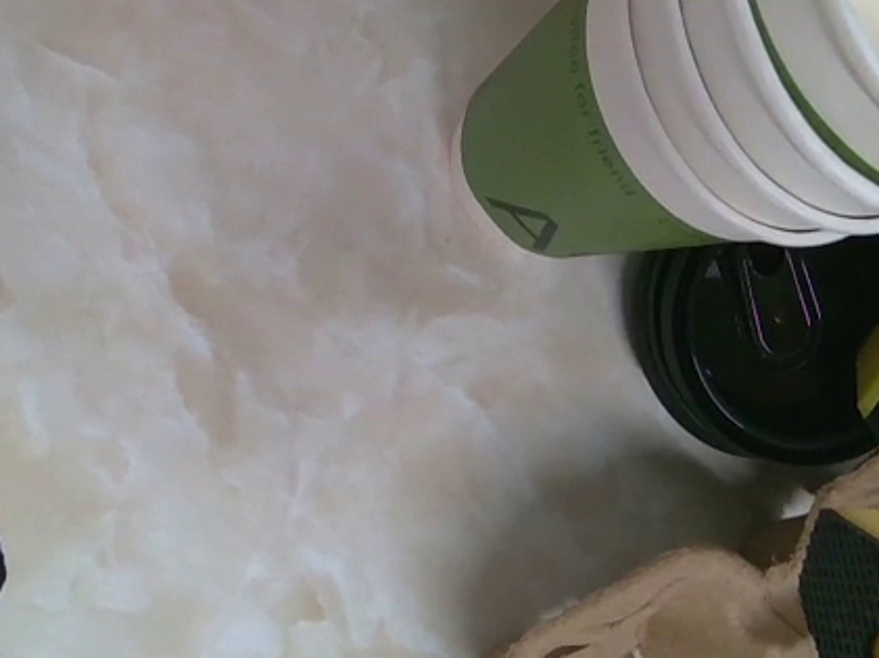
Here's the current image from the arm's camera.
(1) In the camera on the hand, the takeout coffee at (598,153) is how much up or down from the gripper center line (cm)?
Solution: Estimate: 0.9 cm up.
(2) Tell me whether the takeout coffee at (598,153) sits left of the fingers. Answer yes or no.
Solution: no
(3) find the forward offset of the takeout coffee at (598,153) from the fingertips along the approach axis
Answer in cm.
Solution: Approx. 10.6 cm.
